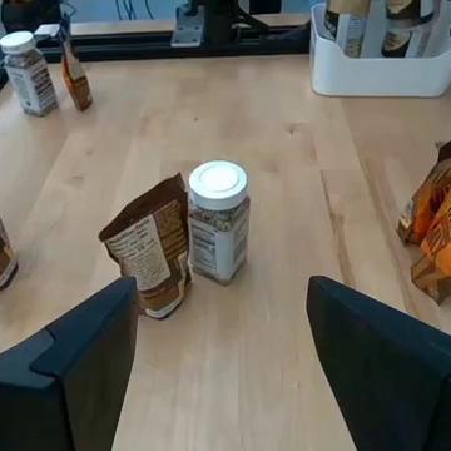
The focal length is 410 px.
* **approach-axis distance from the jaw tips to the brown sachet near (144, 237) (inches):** 7.2
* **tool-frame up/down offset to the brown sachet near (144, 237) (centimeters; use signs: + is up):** -5.2
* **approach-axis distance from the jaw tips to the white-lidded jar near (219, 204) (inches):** 7.6
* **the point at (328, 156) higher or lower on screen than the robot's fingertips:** higher
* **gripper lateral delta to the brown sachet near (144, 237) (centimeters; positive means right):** -3.9
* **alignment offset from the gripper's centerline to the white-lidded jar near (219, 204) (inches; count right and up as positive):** 0.7, -1.2
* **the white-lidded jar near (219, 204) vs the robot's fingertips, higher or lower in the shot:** higher
